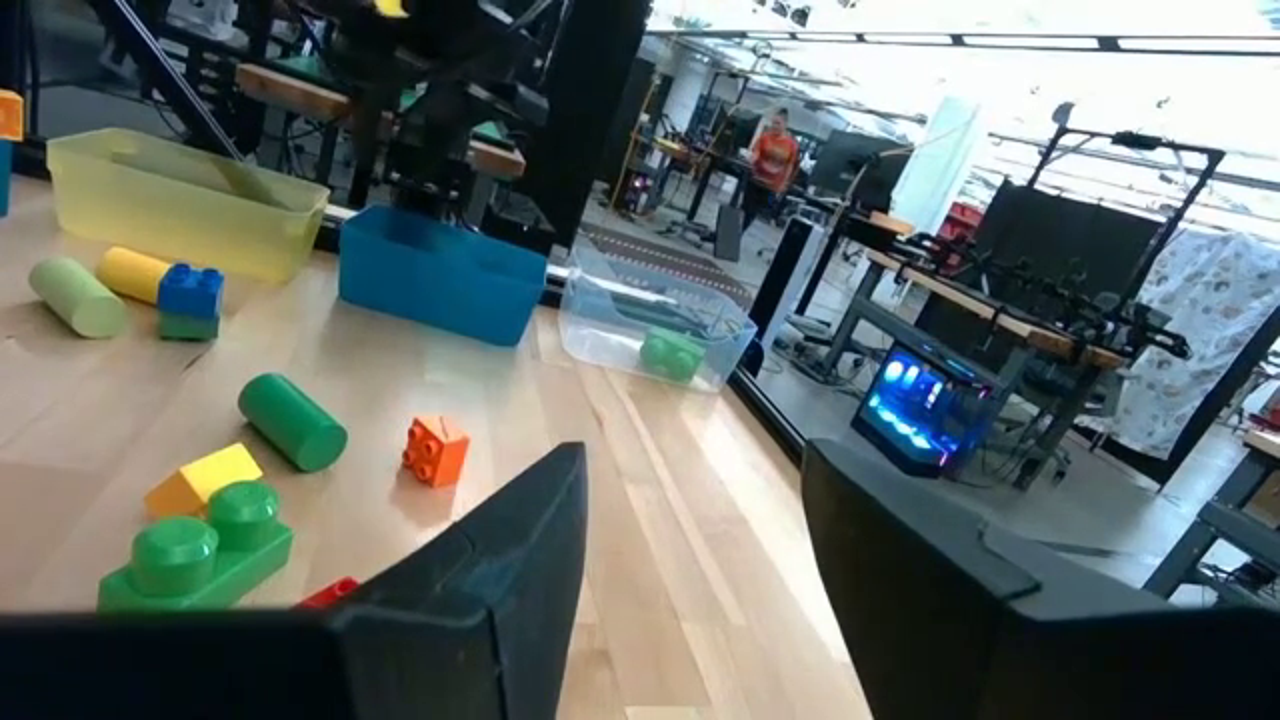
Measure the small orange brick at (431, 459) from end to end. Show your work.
Real size ≈ 3.8 cm
Edges: (425, 482), (444, 419)
Apparent size = √((444 - 425)² + (482 - 419)²) = 66 px
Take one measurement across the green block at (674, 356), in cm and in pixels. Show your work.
Real size ≈ 6.4 cm
Edges: (642, 344), (698, 366)
Apparent size = √((698 - 642)² + (366 - 344)²) = 60 px
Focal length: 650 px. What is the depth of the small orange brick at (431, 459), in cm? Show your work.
Distance = focal length × real size / apparent size = 650 × 3.8 / 66 = 37.4 cm
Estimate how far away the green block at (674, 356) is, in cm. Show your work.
Distance = focal length × real size / apparent size = 650 × 6.4 / 60 = 69.3 cm
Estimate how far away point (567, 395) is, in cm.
56.4
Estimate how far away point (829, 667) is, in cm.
35.7
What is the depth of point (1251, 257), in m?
4.118
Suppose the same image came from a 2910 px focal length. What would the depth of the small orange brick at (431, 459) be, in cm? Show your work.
Distance = focal length × real size / apparent size = 2910 × 3.8 / 66 = 167.5 cm
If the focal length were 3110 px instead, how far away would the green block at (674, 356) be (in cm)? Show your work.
Distance = focal length × real size / apparent size = 3110 × 6.4 / 60 = 331.7 cm
